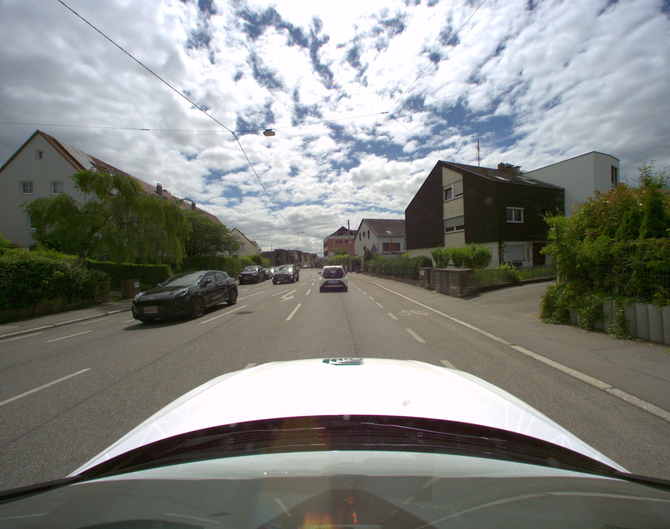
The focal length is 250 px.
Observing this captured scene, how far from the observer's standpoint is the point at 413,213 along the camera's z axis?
26.1 m

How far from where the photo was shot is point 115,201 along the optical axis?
14.7 m

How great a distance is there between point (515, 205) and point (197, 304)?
2094 centimetres

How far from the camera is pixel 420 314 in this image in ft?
24.8

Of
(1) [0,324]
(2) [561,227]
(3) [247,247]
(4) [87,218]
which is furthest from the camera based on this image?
(3) [247,247]

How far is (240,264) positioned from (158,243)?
1550 cm

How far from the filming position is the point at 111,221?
12.5m

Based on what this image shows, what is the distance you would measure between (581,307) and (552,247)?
1552 millimetres

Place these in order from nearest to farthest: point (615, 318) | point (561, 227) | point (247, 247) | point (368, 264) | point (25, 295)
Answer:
point (615, 318), point (561, 227), point (25, 295), point (368, 264), point (247, 247)

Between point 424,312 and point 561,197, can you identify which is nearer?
point 424,312

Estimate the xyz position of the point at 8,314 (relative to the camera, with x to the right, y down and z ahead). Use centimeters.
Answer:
(-1103, 170, 834)

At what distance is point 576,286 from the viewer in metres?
5.42

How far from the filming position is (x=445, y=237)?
22.3 metres

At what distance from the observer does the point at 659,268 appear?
410 centimetres

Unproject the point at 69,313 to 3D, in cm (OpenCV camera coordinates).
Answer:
(-1054, 193, 978)

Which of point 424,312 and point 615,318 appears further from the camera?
point 424,312

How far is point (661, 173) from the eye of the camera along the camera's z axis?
736 centimetres

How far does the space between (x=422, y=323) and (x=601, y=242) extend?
3.87m

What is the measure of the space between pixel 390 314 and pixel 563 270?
428 centimetres

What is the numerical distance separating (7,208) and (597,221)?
38086 millimetres

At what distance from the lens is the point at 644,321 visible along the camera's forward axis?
13.9 ft

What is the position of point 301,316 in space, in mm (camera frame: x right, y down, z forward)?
(-1143, 1568, 7445)

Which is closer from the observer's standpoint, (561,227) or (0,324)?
(561,227)
